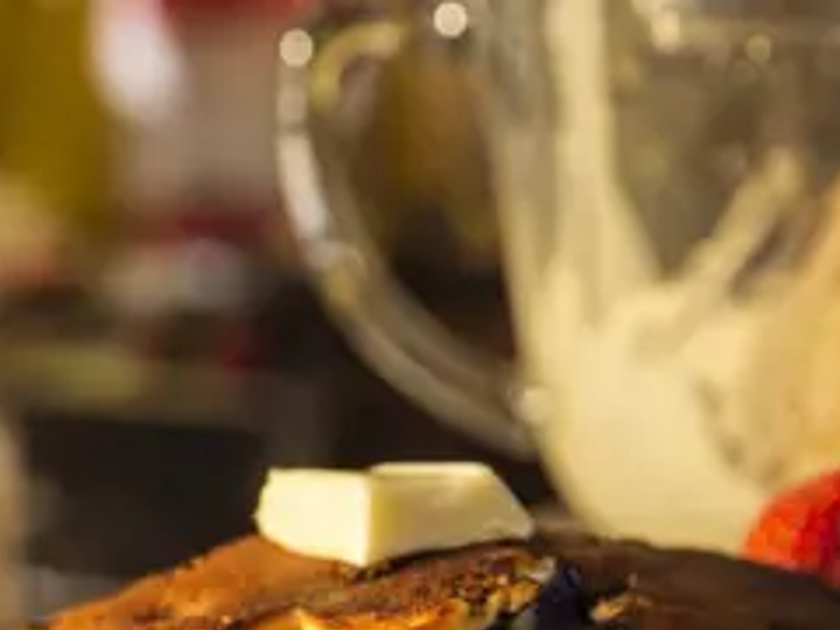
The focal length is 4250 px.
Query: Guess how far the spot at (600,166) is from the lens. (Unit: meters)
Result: ~0.632 meters
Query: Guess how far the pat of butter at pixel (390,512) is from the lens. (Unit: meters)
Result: ~0.474 meters
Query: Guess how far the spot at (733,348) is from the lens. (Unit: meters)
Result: ~0.619 meters
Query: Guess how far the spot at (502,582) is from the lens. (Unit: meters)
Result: ~0.458 meters
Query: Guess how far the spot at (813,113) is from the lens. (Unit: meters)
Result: ~0.598 meters
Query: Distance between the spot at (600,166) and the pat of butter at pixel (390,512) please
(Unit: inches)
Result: ~6.9 inches
